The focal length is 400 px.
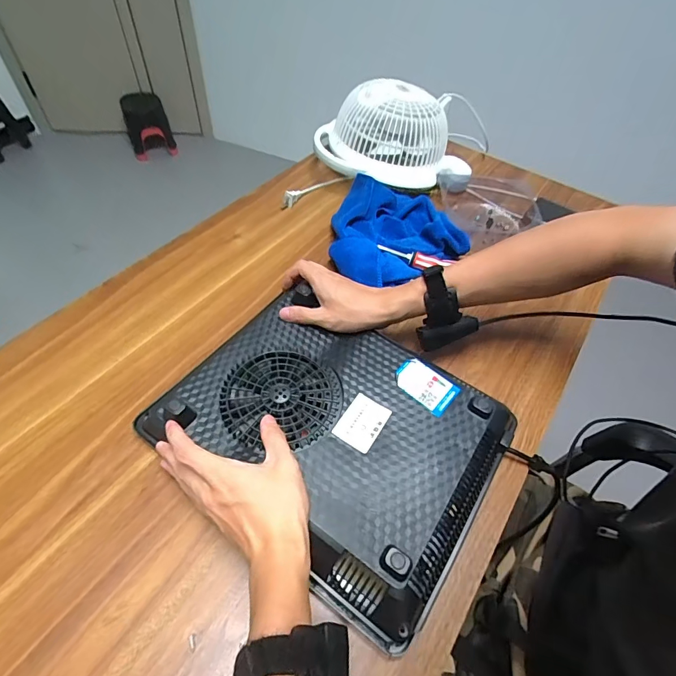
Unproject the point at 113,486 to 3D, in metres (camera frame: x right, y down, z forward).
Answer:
(-0.230, 0.152, 0.413)

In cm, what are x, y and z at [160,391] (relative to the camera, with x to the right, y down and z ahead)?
(-21.4, 6.4, 48.4)

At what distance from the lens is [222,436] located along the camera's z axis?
15.93 inches

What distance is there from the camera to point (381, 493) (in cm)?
37.0

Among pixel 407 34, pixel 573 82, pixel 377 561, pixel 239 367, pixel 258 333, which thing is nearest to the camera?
pixel 377 561

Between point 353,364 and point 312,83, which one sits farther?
point 312,83

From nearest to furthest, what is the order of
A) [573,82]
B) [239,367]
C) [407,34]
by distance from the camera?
[239,367] → [407,34] → [573,82]

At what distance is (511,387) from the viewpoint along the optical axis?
0.517 m

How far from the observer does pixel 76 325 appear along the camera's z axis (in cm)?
53.4

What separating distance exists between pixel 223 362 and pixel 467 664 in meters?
0.471

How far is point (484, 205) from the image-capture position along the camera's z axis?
29.24 inches

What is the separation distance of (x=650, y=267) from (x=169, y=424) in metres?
0.474

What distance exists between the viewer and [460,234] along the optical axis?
62.3 centimetres

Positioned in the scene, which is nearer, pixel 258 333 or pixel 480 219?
pixel 258 333

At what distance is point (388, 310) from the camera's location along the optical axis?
455 mm

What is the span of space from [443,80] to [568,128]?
28.4 centimetres

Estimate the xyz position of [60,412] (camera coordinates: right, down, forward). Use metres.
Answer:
(-0.316, 0.085, 0.459)

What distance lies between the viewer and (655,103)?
72.0 cm

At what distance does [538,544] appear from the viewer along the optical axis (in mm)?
546

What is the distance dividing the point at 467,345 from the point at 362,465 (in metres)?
0.253

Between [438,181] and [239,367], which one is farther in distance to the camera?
[438,181]

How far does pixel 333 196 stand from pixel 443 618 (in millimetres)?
646

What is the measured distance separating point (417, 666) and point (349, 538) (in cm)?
12.0
